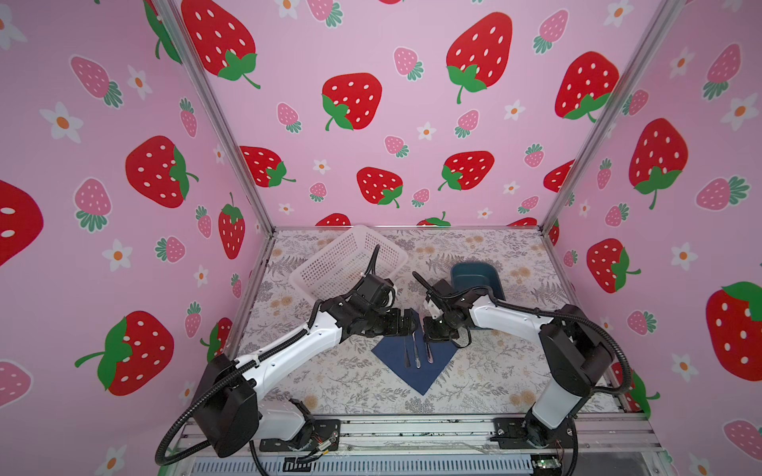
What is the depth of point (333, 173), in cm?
108.5
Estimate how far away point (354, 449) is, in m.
0.738
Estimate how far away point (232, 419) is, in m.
0.402
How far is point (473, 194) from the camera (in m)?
1.135
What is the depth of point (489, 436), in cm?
75.7
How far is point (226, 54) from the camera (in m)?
0.791
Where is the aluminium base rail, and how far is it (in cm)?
(439, 446), 74.2 cm
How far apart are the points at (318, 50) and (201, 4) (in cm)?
28.3
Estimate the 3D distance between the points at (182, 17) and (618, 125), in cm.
124.8
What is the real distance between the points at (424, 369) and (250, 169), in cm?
92.5
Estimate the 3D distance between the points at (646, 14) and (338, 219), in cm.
112.2
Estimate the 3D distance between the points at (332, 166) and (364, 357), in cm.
67.8
